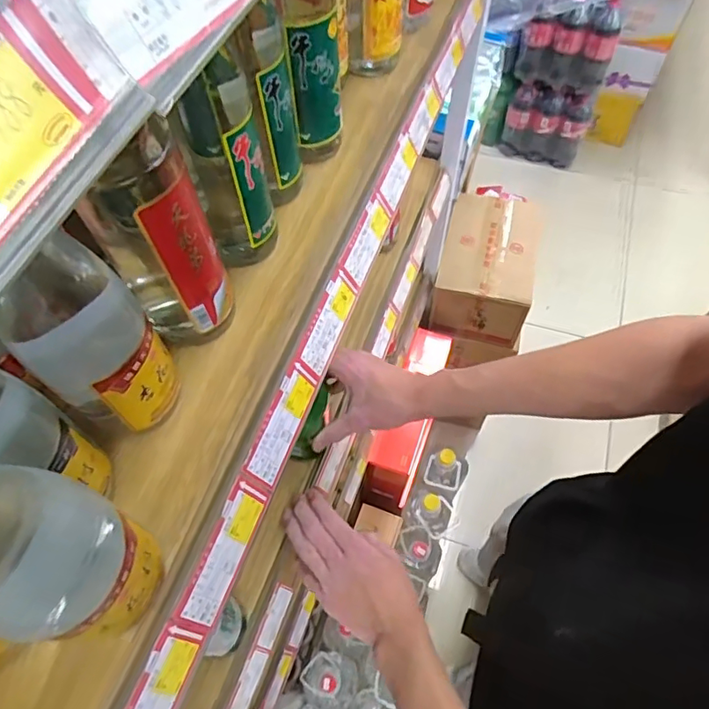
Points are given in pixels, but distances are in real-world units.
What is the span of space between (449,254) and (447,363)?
0.276 m

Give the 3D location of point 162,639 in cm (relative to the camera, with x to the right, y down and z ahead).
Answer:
(-11.6, 17.3, 32.6)

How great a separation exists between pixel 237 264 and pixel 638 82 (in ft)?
7.582

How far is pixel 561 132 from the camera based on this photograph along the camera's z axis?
84.47 inches

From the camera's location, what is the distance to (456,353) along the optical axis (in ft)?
4.291

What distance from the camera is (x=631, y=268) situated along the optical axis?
6.682 ft

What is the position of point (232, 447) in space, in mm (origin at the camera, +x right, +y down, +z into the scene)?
(-87, 66, 386)

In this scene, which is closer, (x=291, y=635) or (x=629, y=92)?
(x=291, y=635)

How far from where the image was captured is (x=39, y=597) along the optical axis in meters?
0.233

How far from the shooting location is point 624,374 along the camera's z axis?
18.48 inches

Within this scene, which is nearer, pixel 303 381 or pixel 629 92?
pixel 303 381

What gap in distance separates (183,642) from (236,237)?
0.301 m

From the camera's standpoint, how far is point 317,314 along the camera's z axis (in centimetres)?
44.5

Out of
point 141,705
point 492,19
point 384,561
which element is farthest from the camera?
point 492,19

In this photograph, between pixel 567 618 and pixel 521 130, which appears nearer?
pixel 567 618

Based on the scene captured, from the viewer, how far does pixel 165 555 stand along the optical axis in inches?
13.84

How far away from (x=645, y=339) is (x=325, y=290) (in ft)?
0.914

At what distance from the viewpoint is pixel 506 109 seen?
2.137 m

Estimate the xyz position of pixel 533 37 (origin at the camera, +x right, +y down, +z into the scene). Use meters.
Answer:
(0.612, -1.084, 1.842)

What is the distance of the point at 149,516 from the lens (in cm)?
36.2

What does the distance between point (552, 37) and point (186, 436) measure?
2.001m

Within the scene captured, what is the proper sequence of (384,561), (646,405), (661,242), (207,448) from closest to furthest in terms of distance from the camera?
1. (207,448)
2. (646,405)
3. (384,561)
4. (661,242)

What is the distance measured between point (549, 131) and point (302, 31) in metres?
2.038
